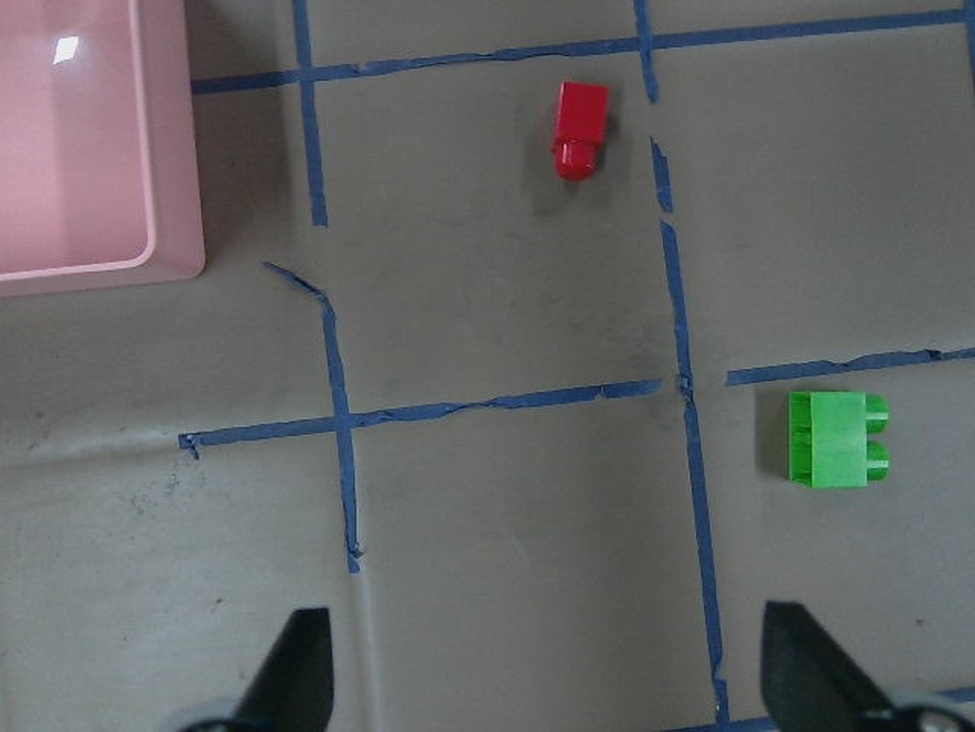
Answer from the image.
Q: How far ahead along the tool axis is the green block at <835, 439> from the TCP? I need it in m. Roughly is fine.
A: Looks like 0.30 m.
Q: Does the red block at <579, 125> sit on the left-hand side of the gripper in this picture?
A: no
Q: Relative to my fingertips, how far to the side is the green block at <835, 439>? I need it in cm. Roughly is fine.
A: My estimate is 21 cm right.
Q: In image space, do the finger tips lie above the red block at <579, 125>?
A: No.
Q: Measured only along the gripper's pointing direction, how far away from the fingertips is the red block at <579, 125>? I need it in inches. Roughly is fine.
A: 13 in ahead.
